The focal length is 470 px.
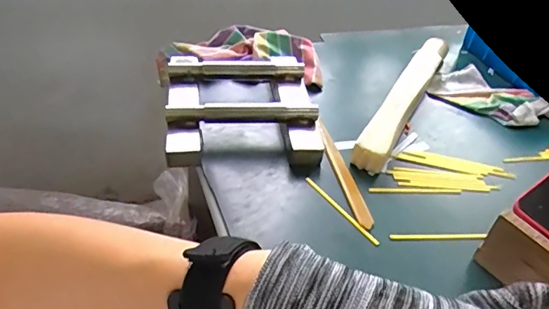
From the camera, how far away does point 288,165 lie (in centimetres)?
54.7

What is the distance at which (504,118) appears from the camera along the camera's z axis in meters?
0.655

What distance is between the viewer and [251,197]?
50.3 centimetres

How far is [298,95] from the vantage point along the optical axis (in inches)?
24.63

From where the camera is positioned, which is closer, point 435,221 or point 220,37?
point 435,221

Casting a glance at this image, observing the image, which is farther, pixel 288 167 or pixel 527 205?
pixel 288 167

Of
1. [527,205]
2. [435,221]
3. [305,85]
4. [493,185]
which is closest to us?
[527,205]

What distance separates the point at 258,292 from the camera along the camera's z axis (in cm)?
21.5

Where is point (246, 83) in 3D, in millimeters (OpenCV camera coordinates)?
(-40, -100, 667)

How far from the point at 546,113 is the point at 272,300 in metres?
0.617

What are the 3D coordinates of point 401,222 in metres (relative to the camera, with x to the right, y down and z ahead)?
(0.135, 0.073, 0.499)

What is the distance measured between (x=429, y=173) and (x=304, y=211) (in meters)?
0.168

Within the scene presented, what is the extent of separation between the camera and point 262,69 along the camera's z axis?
623 mm

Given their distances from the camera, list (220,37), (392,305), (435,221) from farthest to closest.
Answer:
(220,37) → (435,221) → (392,305)

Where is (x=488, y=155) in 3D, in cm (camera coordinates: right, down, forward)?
(27.1, 0.1, 59.5)

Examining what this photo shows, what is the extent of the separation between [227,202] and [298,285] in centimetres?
29.2

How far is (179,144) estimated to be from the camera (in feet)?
1.812

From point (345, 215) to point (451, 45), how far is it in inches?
20.16

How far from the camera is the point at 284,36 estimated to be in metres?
0.711

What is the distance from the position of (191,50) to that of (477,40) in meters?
0.475

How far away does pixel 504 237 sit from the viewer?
426mm

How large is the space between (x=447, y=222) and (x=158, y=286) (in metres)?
0.364

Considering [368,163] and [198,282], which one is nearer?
[198,282]
